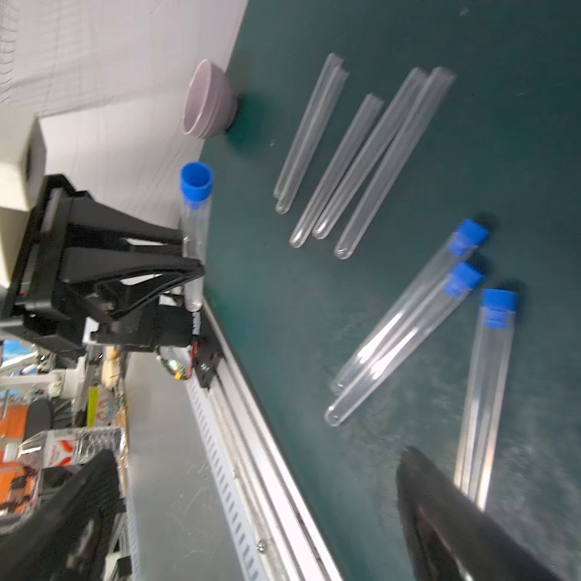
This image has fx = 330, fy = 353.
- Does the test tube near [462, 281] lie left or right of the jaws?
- Easy: right.
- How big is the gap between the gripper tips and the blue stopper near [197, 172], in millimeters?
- Roughly 133 mm.
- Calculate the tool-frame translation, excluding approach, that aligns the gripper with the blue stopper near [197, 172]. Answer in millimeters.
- Move 30 mm left and 60 mm up.
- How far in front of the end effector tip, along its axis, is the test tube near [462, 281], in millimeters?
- Close to 125 mm.
